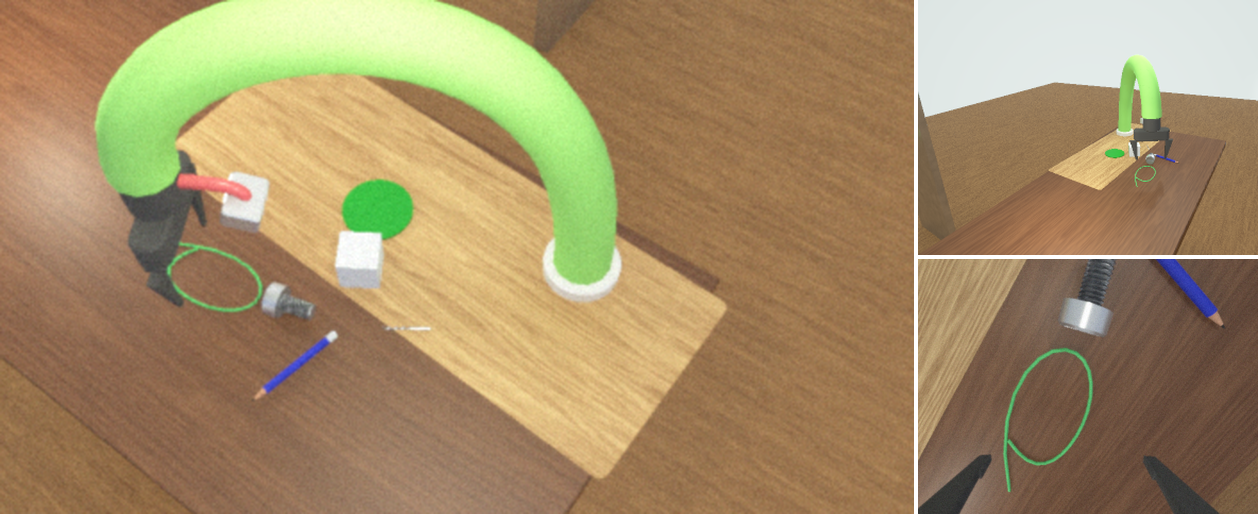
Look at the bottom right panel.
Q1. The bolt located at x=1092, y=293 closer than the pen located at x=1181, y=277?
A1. yes

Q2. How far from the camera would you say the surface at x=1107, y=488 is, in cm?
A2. around 21.9 centimeters

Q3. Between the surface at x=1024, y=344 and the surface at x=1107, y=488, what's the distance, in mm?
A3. around 172 millimeters

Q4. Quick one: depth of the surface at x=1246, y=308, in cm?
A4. around 18.3 centimeters

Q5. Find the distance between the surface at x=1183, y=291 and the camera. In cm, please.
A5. around 17.3 centimeters

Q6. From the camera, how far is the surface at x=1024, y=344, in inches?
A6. around 6.6 inches

